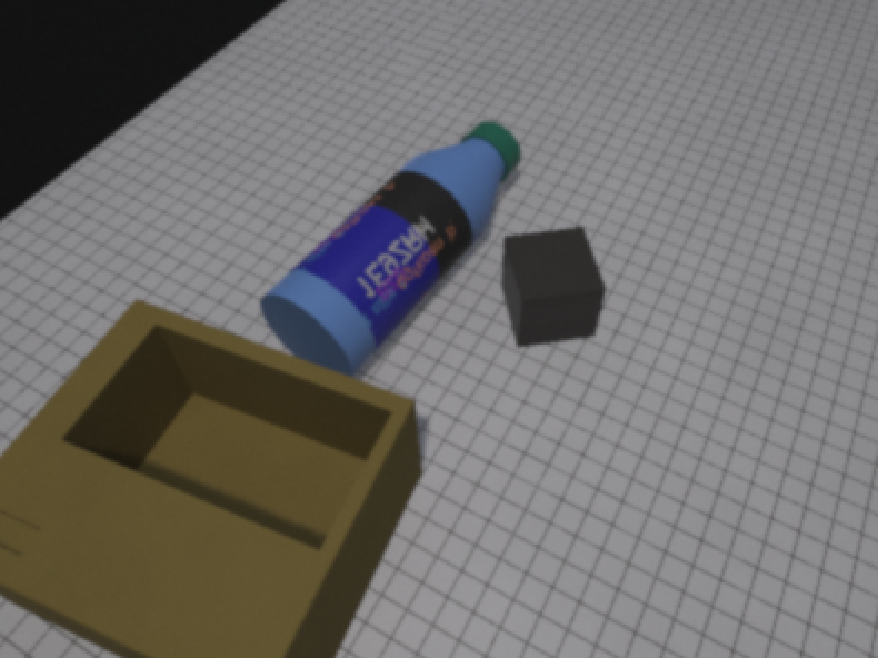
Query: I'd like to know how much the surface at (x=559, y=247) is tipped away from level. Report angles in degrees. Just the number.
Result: 0
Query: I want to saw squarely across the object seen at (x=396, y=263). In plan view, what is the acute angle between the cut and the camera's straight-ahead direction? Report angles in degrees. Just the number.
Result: 54
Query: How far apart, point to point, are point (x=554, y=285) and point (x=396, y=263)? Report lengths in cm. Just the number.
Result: 7
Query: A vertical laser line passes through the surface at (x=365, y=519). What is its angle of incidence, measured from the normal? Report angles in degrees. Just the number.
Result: 89
